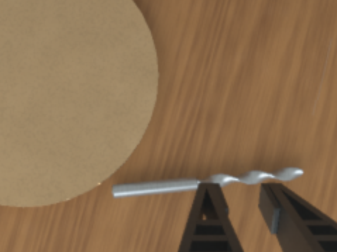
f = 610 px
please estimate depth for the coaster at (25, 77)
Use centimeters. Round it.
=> 22 cm
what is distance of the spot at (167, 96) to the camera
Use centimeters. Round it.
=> 22 cm
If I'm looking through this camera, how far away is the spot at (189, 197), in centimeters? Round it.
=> 22 cm
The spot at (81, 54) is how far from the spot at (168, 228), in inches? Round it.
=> 3 in
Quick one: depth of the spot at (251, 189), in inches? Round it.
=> 9 in
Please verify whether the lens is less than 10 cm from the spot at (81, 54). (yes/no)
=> No
